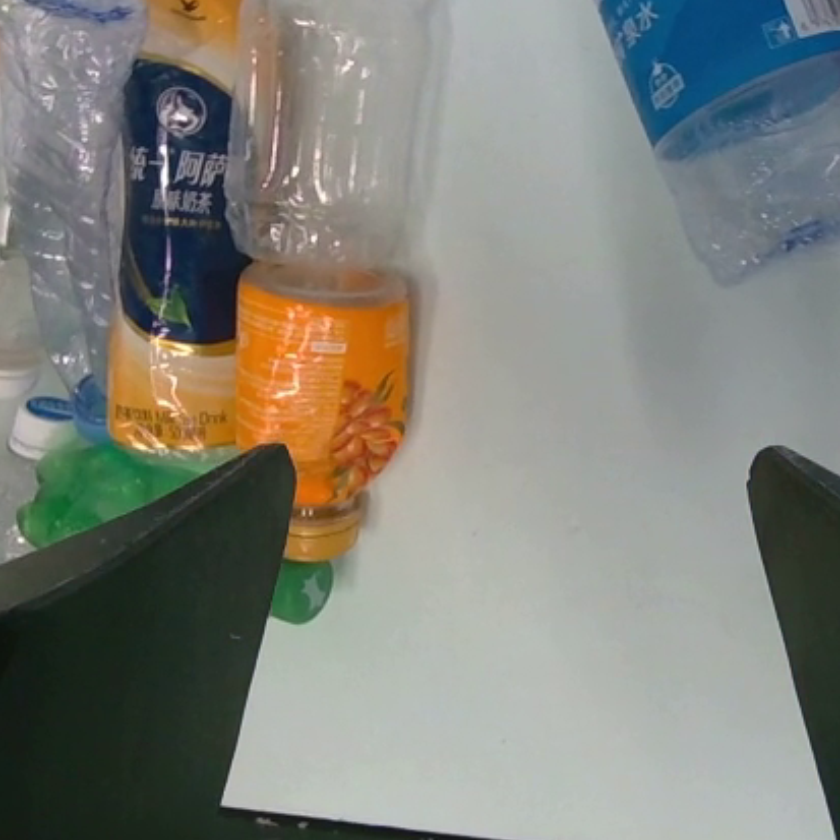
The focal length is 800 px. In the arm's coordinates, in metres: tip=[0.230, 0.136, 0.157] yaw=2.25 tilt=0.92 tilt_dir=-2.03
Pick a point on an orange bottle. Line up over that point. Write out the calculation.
Orange bottle: at (324, 336)
Going straight down, the gripper lands at: (723, 393)
Gap right in the picture ~ -0.125 m
Gap up in the picture ~ 0.020 m
Picture right, in the arm's axes = (cos(yaw), sin(yaw)) = (cos(2.25), sin(2.25)) = (-0.628, 0.778)
Picture up, in the arm's axes = (-sin(yaw), cos(yaw)) = (-0.778, -0.628)
Move = gap right * picture right + gap up * picture up = -0.125 * (-0.628, 0.778) + 0.020 * (-0.778, -0.628) = (0.063, -0.110) m
New position = tip + move = (0.230, 0.136) + (0.063, -0.110) = (0.293, 0.026) m
Distance to move = sqrt(0.063**2 + (-0.110)**2) = 0.127 m
Lined up to begin with (within 0.02 m)? 0.127 >= 0.02, so no
